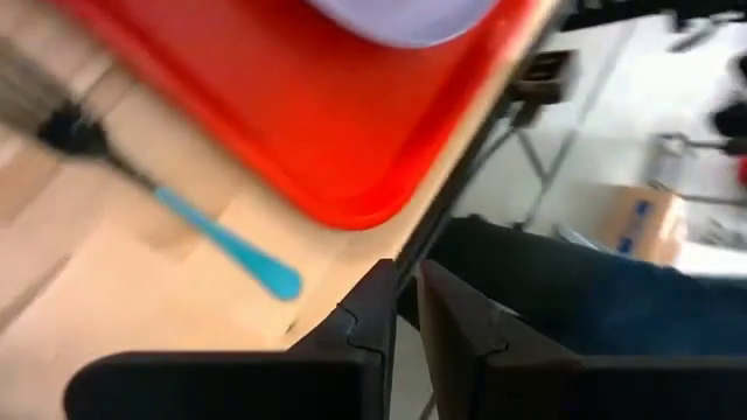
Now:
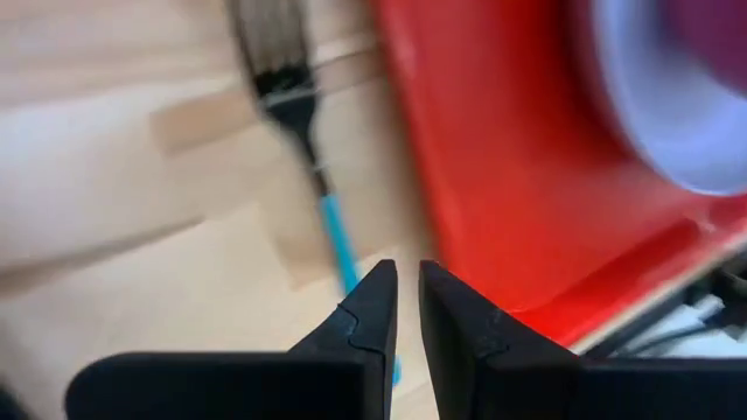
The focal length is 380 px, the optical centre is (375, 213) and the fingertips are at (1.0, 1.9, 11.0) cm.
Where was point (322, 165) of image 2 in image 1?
[140, 171]
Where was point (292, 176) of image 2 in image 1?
[121, 189]
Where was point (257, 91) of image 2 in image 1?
[46, 142]
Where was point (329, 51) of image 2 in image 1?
[83, 82]
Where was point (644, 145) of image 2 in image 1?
[375, 32]
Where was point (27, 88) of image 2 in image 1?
out of view
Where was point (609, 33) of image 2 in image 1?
out of view
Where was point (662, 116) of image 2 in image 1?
out of view
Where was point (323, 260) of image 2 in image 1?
[189, 233]
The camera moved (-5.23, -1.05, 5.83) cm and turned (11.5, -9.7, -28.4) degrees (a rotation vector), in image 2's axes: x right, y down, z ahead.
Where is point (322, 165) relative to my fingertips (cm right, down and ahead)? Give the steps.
Same point in image 1: (140, 171)
Lens distortion: small
Without the rotation = (140, 171) rotated by (-11.5, 9.7, 28.4) degrees = (249, 164)
Disparity in x = 249 − 322 = -73 px
Pixels from centre = 249 − 375 = -126 px
Depth = (focal length × move right − pixels from centre × move ahead) ÷ disparity = (380 × (-5.23) − (-126) × 5.83) ÷ (-73) = (-1987.4 − (-734.58)) ÷ (-73) = -1252.82 ÷ (-73) = 17.2 cm
Right of the camera = (x − centre x) × depth ÷ focal length = (322 − 375) × 17.2 ÷ 380 = -2.4 cm
Down from the camera = (y − centre y) × depth ÷ focal length = (165 − 213) × 17.2 ÷ 380 = -2.2 cm
Offset = (right, down, depth) − fingertips = (-2.4, -2.2, 17.2) − (1.0, 1.9, 11.0) = (-3.4, -4.1, 6.2) cm
If I closed now, would that point be between the fingertips? no
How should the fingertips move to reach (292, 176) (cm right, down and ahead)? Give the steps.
Same point in image 1: (121, 189)
Lens distortion: small
Without the rotation = (121, 189) rotated by (-11.5, 9.7, 28.4) degrees = (226, 170)
Disparity in x = 226 − 292 = -66 px
Pixels from centre = 226 − 375 = -149 px
Depth = (focal length × move right − pixels from centre × move ahead) ÷ disparity = (380 × (-5.23) − (-149) × 5.83) ÷ (-66) = (-1987.4 − (-868.67)) ÷ (-66) = -1118.73 ÷ (-66) = 17.0 cm
Right of the camera = (x − centre x) × depth ÷ focal length = (292 − 375) × 17.0 ÷ 380 = -3.7 cm
Down from the camera = (y − centre y) × depth ÷ focal length = (176 − 213) × 17.0 ÷ 380 = -1.7 cm
Offset = (right, down, depth) − fingertips = (-3.7, -1.7, 17.0) − (1.0, 1.9, 11.0) = (-4.7, -3.6, 6.0) cm
If I closed now, would that point be between the fingertips? no
